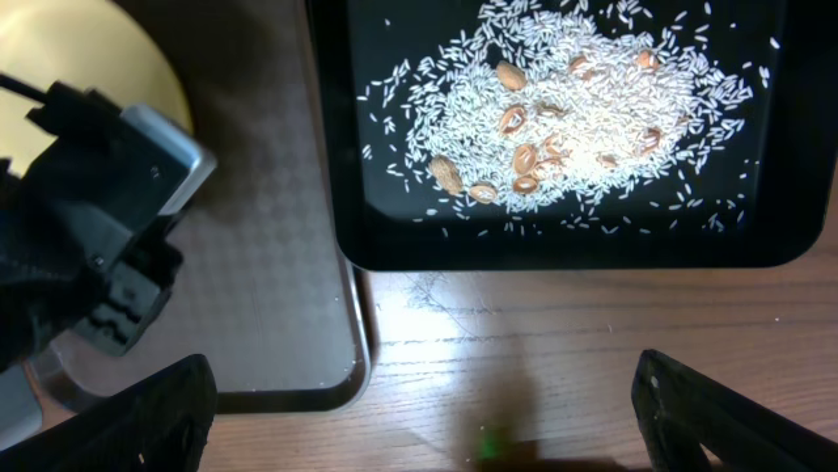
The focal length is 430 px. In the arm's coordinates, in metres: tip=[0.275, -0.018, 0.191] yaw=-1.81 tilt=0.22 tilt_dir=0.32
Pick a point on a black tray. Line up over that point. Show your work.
Black tray: at (787, 138)
Where the gripper would land: (451, 214)
Gap right in the picture ≈ 0.193 m
Gap up in the picture ≈ 0.053 m
Picture right, in the arm's axes = (cos(yaw), sin(yaw)) = (cos(-1.81), sin(-1.81)) = (-0.237, -0.972)
Picture up, in the arm's axes = (-sin(yaw), cos(yaw)) = (0.972, -0.237)
Move = gap right × picture right + gap up × picture up = 0.193 × (-0.237, -0.972) + 0.053 × (0.972, -0.237) = (0.006, -0.200) m
Goal = tip + move = (0.275, -0.018) + (0.006, -0.200) = (0.281, -0.218) m
Length of the move = √(0.006² + (-0.200)²) = 0.200 m
Lined up before the move (within 0.02 m)? 0.200 ≥ 0.02, so no
